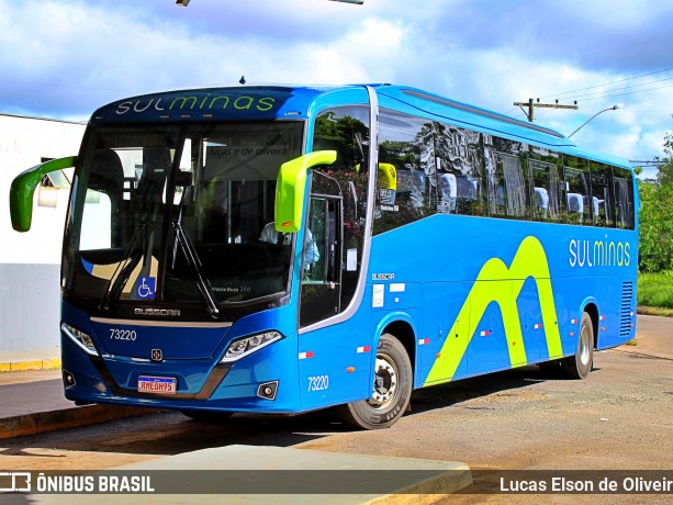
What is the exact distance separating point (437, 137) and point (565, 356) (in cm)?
543

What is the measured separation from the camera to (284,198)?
881cm

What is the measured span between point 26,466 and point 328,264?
3.32 metres

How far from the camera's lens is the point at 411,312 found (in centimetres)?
1197

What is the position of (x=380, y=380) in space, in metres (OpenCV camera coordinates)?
(0.48, 1.39, 11.56)

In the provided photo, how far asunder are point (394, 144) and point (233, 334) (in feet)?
10.8

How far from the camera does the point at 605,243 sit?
18269mm

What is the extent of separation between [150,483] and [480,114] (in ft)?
27.5

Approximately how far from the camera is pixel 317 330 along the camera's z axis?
33.2ft

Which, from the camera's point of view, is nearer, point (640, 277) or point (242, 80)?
point (242, 80)

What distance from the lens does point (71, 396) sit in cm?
1043

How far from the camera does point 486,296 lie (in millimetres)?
13925

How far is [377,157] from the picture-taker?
1130 cm

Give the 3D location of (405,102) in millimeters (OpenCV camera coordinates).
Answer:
(792, -1715, 12209)

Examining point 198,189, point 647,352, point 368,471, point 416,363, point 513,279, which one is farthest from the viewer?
point 647,352

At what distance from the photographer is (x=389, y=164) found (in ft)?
38.0

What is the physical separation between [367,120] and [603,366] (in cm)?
1026

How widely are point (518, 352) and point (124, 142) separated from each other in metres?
6.81

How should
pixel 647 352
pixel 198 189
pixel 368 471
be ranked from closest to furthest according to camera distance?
pixel 368 471
pixel 198 189
pixel 647 352

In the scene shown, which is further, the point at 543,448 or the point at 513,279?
the point at 513,279

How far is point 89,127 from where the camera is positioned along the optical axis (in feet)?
35.6

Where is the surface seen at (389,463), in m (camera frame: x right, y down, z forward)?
(0.42, 1.68, 8.46)
